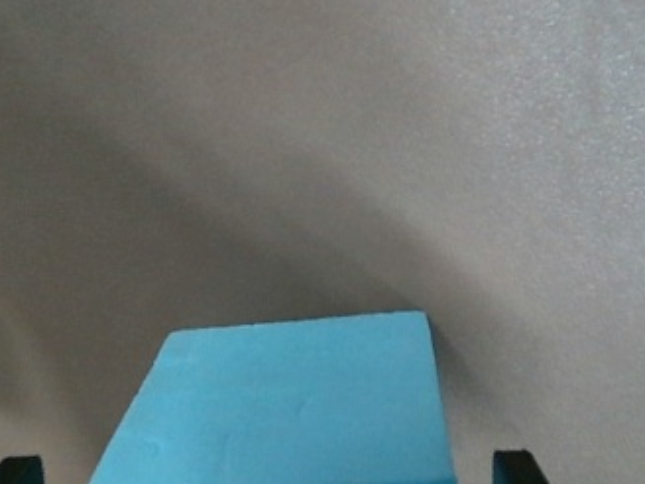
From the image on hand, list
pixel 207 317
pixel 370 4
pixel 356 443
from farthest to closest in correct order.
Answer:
1. pixel 207 317
2. pixel 370 4
3. pixel 356 443

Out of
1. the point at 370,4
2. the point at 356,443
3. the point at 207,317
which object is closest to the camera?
the point at 356,443

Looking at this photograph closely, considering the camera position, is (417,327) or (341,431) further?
(417,327)

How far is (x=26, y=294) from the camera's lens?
0.573 ft

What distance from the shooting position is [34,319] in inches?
6.95

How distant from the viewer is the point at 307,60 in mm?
155

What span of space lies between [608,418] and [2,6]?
162mm

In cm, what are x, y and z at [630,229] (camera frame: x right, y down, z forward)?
(6.6, -0.3, 16.4)

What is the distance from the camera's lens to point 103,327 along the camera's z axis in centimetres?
17.7

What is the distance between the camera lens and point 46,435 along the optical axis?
18.6 centimetres

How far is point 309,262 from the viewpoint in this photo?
17.0 cm

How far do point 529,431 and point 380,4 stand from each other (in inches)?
4.07

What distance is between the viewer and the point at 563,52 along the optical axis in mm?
153

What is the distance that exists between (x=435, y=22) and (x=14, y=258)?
10.6 cm

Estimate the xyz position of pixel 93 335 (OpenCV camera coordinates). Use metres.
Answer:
(-0.053, 0.021, 0.177)

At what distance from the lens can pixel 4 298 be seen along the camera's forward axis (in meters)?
0.17

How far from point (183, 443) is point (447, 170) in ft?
0.25

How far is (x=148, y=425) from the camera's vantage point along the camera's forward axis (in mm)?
138

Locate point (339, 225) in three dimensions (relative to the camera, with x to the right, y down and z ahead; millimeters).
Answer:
(4, -4, 167)

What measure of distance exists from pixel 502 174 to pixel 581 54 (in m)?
0.03

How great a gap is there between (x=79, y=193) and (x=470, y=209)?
8.5cm

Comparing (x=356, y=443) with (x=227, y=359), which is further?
(x=227, y=359)
